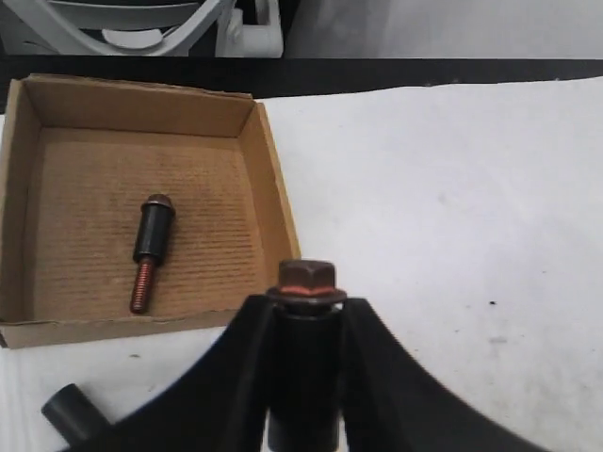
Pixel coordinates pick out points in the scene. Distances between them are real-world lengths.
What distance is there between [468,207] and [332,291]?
0.320m

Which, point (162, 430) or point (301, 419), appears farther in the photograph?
point (301, 419)

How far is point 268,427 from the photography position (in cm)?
10.9

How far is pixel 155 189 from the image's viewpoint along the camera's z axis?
30.9 cm

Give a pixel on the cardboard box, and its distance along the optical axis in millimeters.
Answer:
[275, 193], 299 millimeters

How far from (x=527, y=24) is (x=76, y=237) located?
31.33 inches

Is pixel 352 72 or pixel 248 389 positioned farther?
pixel 352 72

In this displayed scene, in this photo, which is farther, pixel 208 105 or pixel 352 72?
pixel 352 72

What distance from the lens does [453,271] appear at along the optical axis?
0.355 metres

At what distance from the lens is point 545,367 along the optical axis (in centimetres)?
33.1

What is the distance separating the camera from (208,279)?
0.286 metres

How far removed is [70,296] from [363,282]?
182 mm

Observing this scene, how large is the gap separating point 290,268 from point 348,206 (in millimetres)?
249

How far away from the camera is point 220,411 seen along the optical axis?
68mm

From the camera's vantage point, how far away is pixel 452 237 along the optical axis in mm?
376

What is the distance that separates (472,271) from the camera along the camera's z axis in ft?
1.185

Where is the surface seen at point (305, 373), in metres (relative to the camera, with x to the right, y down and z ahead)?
(0.001, 0.038, 0.106)

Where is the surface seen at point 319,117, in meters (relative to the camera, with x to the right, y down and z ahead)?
(0.016, -0.078, 0.410)
